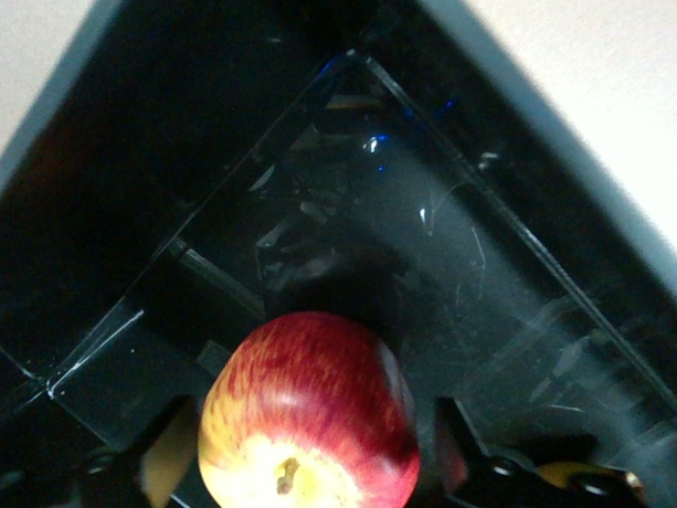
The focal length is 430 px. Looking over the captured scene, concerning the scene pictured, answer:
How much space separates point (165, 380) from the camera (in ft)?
0.664

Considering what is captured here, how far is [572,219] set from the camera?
0.509 feet

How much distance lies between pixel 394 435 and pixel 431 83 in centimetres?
11.5

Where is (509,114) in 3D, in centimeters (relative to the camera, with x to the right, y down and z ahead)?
(5.9, -4.8, 14.8)

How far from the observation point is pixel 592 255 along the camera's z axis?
15.8 cm

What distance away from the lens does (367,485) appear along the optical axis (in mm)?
116

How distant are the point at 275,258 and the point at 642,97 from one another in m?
0.142

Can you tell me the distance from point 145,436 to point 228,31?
136 mm

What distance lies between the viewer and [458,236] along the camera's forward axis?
16.3 centimetres

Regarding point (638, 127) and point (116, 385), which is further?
point (116, 385)

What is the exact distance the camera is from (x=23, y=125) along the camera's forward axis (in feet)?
0.567

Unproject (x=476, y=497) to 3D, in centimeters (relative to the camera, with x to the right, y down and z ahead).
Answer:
(3.0, 5.3, 9.1)

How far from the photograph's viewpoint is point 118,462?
108 millimetres

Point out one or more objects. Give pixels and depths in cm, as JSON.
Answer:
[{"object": "apple", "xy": [307, 429], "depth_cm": 11.6}]

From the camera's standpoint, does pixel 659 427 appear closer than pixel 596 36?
No

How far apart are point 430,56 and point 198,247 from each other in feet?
0.378

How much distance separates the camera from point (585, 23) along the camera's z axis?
0.137 m

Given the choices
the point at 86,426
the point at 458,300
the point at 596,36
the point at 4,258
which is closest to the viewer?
the point at 596,36
